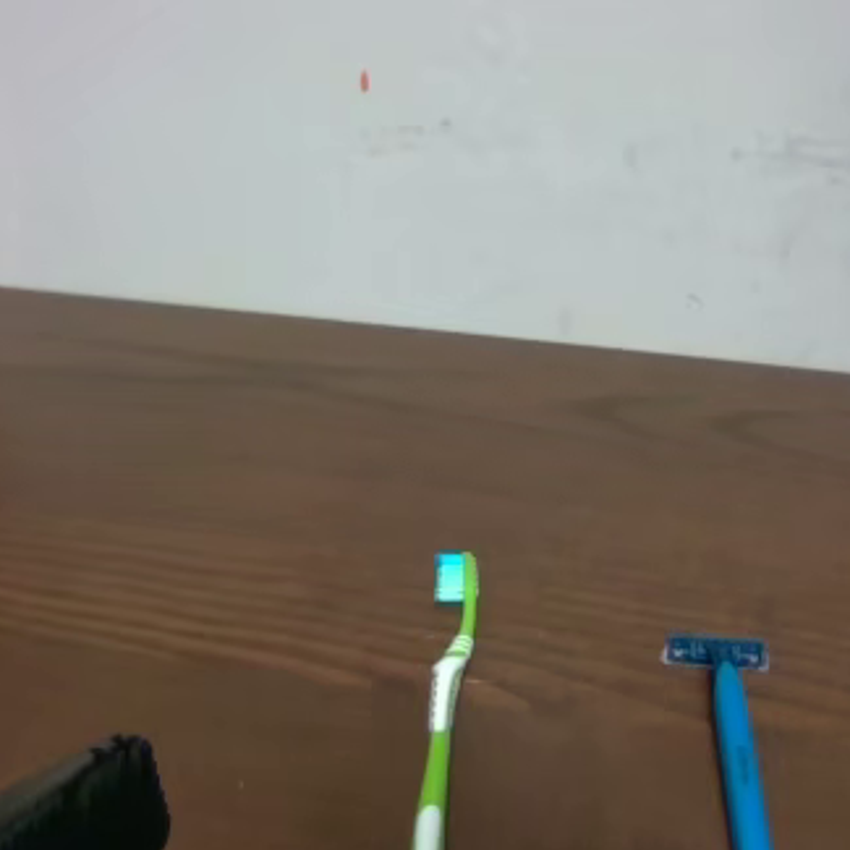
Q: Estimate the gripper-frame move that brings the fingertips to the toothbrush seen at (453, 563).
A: left by 0.041 m, then down by 0.135 m, then forward by 0.258 m
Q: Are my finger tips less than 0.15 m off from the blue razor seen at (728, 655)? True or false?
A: false
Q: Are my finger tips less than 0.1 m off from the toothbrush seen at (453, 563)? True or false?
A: false
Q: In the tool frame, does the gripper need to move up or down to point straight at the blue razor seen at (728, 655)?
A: down
